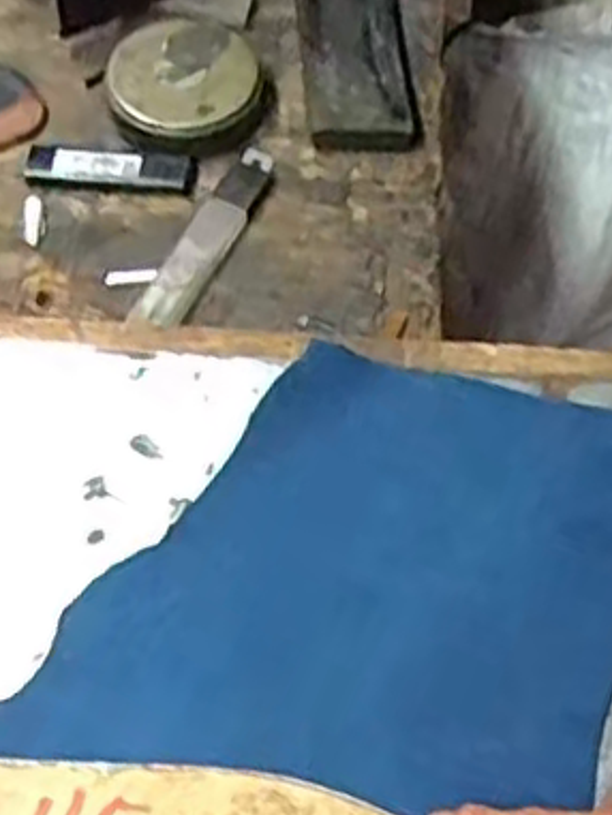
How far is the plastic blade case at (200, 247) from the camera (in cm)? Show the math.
Opposite edges: (264, 152), (152, 325)
Actual size ≈ 9.8 cm
Size in pixels = √((264 − 152)² + (325 − 152)²) = 206 px
Focal length ≈ 1220 px
Distance from the camera = focal length × actual size ÷ size in pixels = 1220 × 9.8 ÷ 206 = 58.0 cm
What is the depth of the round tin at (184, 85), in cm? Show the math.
Opposite edges: (103, 81), (266, 81)
Actual size ≈ 8.1 cm
Size in pixels = 266 − 103 = 163 px
Distance from the camera = focal length × actual size ÷ size in pixels = 1220 × 8.1 ÷ 163 = 60.6 cm
